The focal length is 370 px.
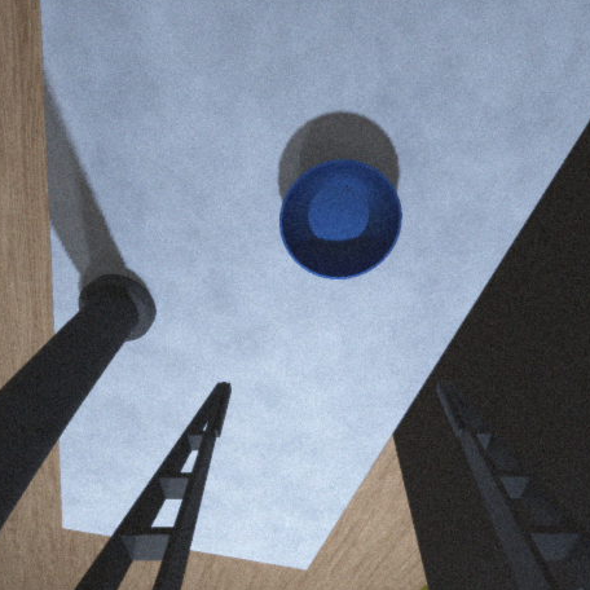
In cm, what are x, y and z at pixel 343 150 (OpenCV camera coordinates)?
(5.1, -14.8, 39.2)

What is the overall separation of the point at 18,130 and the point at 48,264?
15.50 inches

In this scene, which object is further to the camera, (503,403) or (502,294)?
(502,294)

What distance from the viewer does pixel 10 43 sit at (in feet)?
3.133

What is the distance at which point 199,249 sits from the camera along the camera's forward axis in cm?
45.1

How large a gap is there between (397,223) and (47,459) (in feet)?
6.494

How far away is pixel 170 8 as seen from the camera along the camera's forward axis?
34.5 centimetres

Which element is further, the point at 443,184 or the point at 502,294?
the point at 502,294

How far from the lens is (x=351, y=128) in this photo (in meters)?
0.382

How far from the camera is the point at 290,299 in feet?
1.568

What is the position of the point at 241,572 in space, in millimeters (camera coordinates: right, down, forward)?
(-315, 1639, 2142)

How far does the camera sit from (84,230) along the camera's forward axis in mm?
446

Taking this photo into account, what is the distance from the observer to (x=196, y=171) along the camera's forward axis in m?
0.409

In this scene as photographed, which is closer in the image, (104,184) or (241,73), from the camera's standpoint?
(241,73)

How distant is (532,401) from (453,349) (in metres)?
0.329

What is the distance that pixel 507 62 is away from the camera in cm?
35.0

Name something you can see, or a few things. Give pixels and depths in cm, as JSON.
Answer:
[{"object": "bowl", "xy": [340, 219], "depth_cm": 42.2}]

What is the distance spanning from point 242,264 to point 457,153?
10.42 inches
